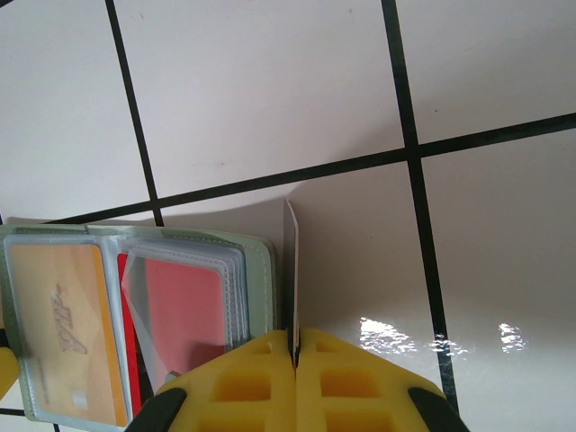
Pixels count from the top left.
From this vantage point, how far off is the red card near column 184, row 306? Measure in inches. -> It's about 5 inches away.
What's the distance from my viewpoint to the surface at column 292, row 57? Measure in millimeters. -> Close to 115 millimeters.
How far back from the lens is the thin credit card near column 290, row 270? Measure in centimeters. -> The thin credit card near column 290, row 270 sits about 12 centimeters away.
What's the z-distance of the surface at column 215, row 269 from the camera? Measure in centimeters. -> Its depth is about 12 centimeters.
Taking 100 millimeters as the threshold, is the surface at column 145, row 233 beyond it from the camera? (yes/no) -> Yes.
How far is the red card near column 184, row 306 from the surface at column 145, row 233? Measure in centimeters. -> My estimate is 4 centimeters.
